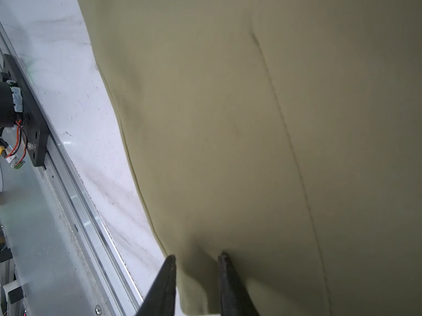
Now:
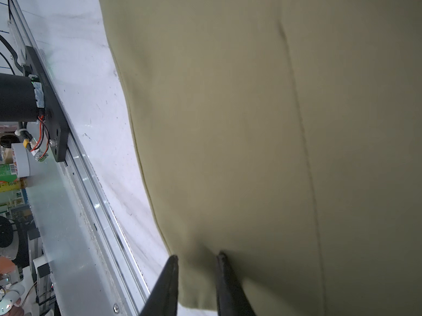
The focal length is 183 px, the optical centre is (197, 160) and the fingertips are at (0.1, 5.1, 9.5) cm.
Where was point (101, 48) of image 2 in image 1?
[83, 46]
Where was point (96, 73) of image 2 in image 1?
[77, 70]
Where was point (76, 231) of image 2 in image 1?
[55, 237]
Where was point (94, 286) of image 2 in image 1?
[72, 293]
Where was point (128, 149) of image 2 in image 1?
[110, 137]
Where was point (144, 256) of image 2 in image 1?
[127, 244]
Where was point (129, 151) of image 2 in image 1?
[110, 139]
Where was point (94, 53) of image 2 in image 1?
[75, 52]
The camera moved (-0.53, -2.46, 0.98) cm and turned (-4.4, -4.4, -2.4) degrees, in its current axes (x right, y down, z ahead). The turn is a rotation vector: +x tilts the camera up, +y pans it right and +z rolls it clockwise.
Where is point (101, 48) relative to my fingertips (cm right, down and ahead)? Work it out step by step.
Match in image 1: (83, 46)
Lens distortion: small
Without the rotation = (83, 46) rotated by (4.4, 4.4, 2.4) degrees = (101, 27)
Parallax in y = 27 - 48 = -21 px
Pixels from centre = 27 - 160 = -133 px
Depth = (focal length * move down - pixels from centre * move ahead) / parallax = (183 * (-2.46) - (-133) * 0.98) / (-21) = (-450.18 - (-130.34)) / (-21) = -319.84 / (-21) = 15.2 cm
Right of the camera: about -8.0 cm
Down from the camera: about -8.7 cm
Offset = (right, down, depth) - fingertips = (-8.0, -8.7, 15.2) - (0.1, 5.1, 9.5) = (-8.1, -13.8, 5.7) cm
Between the fingers? no
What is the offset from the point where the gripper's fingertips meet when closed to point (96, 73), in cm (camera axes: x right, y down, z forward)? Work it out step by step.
Match in image 1: (77, 70)
Lens distortion: small
Without the rotation = (77, 70) rotated by (4.4, 4.4, 2.4) degrees = (96, 52)
Parallax in y = 52 - 73 = -21 px
Pixels from centre = 52 - 160 = -108 px
Depth = (focal length * move down - pixels from centre * move ahead) / parallax = (183 * (-2.46) - (-108) * 0.98) / (-21) = (-450.18 - (-105.84)) / (-21) = -344.34 / (-21) = 16.4 cm
Right of the camera: about -9.1 cm
Down from the camera: about -7.3 cm
Offset = (right, down, depth) - fingertips = (-9.1, -7.3, 16.4) - (0.1, 5.1, 9.5) = (-9.2, -12.4, 6.9) cm
Between the fingers? no
